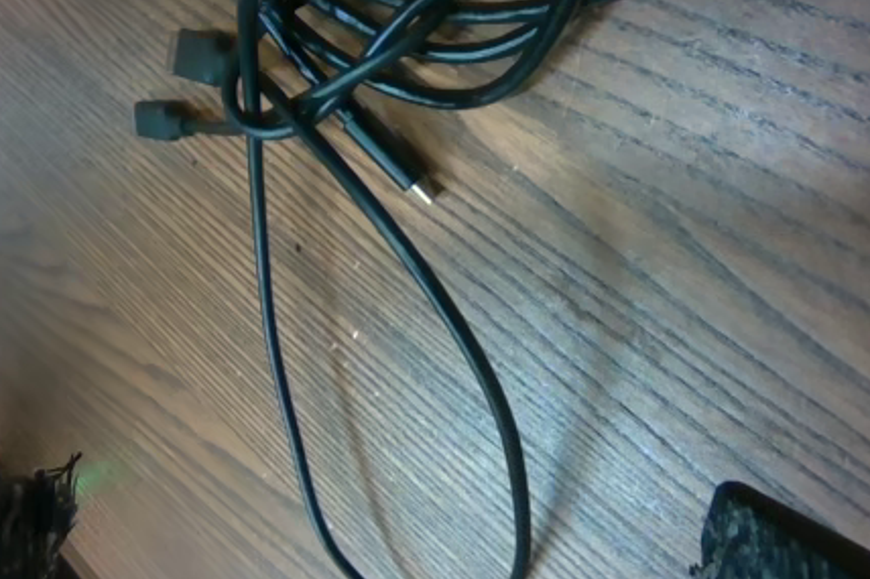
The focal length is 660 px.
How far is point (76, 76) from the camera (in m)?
0.249
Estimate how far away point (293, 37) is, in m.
0.171
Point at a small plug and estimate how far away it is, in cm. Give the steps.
Pixel: (200, 51)
Opposite edges: (193, 81), (206, 31)
Span in pixels = √((206 − 193)² + (81 − 31)²) = 52 px
True span ≈ 1.5 cm
Distance = focal length × true span / span in pixels = 660 × 1.5 / 52 = 19.0 cm
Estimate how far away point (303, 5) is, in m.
0.173
